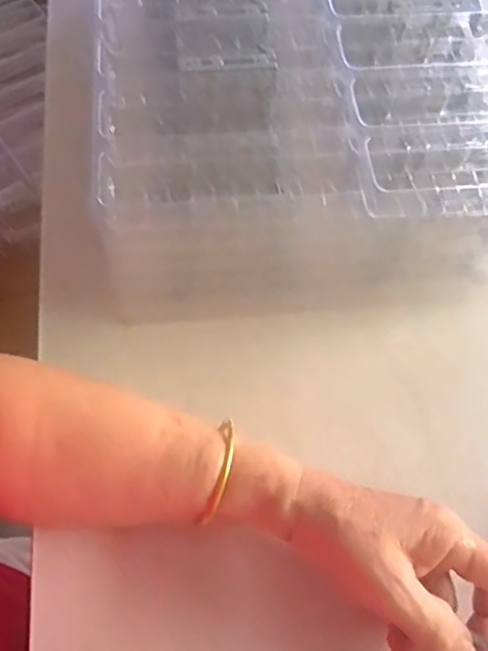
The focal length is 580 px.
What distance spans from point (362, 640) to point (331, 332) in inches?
8.34

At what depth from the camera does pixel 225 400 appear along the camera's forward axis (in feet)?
1.39

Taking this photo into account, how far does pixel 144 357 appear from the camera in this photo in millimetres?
439

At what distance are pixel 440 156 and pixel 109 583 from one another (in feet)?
1.19

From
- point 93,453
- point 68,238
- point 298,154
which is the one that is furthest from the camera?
point 68,238

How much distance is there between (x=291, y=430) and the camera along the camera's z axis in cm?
42.7

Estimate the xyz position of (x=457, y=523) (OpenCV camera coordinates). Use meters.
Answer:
(0.119, 0.109, 0.323)

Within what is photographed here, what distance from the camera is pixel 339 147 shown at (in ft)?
1.27

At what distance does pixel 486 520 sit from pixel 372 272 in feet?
0.63

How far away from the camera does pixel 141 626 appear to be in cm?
37.2

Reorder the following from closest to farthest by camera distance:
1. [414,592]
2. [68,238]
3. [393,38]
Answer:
[414,592]
[393,38]
[68,238]

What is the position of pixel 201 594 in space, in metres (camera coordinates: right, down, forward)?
(-0.027, 0.175, 0.381)

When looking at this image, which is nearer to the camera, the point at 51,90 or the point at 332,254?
the point at 332,254

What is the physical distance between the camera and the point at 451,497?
41.2 cm

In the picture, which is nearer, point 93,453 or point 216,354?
point 93,453

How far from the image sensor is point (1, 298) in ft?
2.71

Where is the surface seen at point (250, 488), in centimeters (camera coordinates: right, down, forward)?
(0.4, 9.5, 34.1)

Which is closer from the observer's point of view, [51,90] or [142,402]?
[142,402]

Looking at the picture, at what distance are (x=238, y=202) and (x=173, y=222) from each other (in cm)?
4.4

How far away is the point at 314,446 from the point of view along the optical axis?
0.43 m

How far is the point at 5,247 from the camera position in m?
0.78

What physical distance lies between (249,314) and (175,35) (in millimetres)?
217

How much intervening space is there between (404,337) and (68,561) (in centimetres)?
29.5
